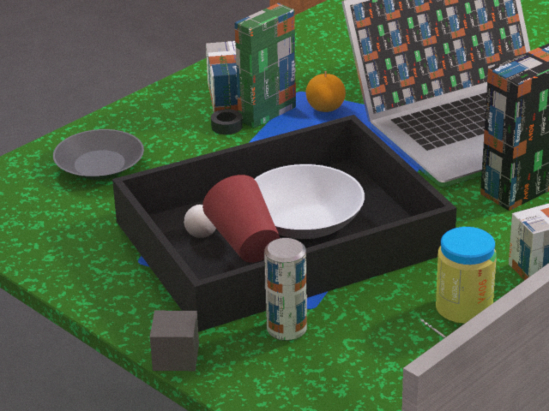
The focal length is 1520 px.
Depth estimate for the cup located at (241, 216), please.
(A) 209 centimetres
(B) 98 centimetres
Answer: A
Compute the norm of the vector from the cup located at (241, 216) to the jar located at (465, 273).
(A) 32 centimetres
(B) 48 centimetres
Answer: A
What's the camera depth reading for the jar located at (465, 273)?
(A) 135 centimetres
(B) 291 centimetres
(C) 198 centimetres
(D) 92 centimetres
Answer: C
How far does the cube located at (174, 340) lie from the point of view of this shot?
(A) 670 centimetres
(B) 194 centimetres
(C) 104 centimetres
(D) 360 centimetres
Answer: B
